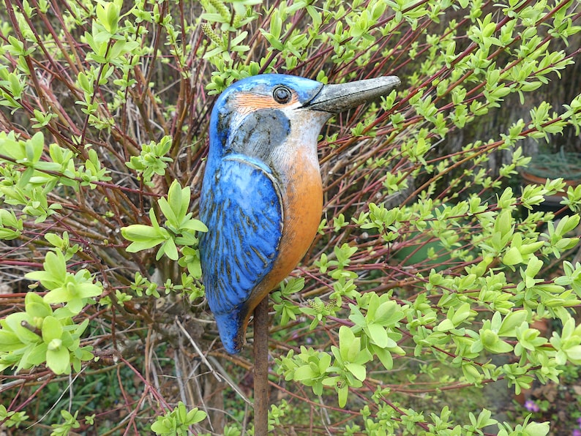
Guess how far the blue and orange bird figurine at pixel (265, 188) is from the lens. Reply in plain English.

That's 300 millimetres.

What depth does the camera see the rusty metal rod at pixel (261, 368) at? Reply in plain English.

374 millimetres.

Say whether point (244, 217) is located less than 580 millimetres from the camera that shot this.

yes

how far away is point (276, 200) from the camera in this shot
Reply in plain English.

301 millimetres.

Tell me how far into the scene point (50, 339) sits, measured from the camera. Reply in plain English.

Around 237 millimetres.

